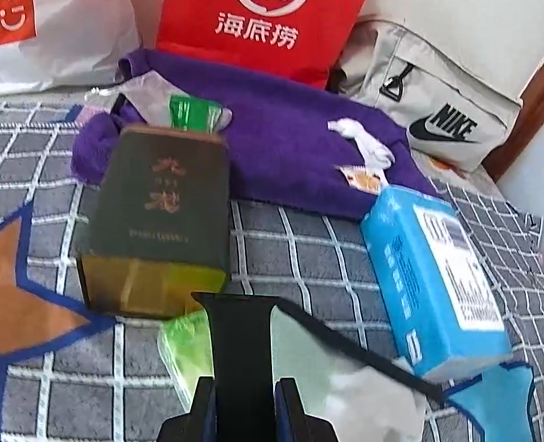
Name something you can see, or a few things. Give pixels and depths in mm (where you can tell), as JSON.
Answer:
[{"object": "black strap", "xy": [240, 352], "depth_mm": 112}, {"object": "blue tissue pack", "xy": [433, 276], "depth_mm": 241}, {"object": "green packet", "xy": [184, 352], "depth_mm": 172}, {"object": "dark green box", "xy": [157, 224], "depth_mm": 181}, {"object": "purple towel", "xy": [285, 130], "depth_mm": 409}, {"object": "white Miniso bag", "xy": [16, 7]}]

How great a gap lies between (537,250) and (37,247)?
683 mm

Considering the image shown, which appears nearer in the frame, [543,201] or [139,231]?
[139,231]

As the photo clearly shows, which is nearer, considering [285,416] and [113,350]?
[285,416]

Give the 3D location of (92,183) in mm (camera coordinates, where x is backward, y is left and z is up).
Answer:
(-262, 140, 35)

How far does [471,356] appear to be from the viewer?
206 mm

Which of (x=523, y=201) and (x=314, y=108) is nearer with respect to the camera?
(x=314, y=108)

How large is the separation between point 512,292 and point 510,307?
0.037 metres

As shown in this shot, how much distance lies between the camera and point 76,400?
0.508 feet

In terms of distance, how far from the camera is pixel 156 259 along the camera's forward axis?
0.167 m

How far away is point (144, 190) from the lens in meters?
0.195

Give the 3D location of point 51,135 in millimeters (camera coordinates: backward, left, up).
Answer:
(-291, 204, 92)

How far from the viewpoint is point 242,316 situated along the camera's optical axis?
0.117 meters

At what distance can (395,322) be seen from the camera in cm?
26.4

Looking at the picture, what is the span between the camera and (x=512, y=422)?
23.9cm

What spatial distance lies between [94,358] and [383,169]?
0.361 metres

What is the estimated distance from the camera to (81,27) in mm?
292

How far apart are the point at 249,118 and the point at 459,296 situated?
287 millimetres
